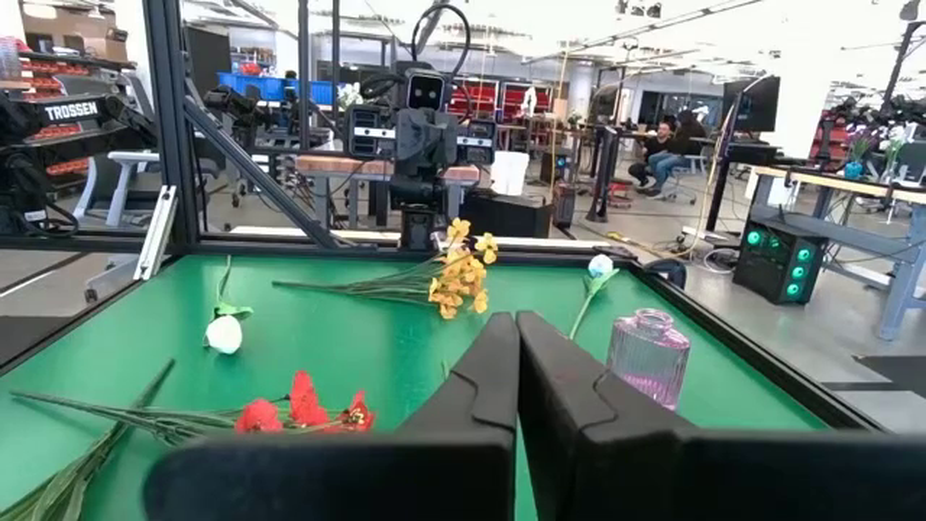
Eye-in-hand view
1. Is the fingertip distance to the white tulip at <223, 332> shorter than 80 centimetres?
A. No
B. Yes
B
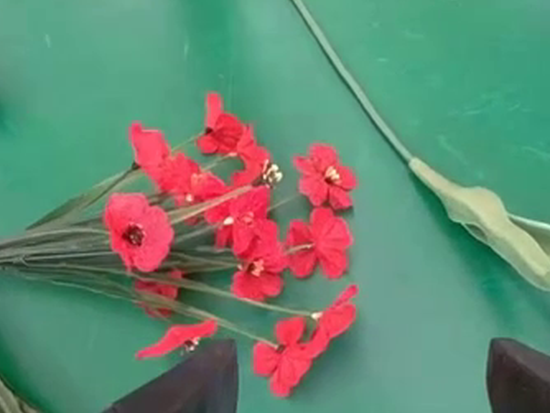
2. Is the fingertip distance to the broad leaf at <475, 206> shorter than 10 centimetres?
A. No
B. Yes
A
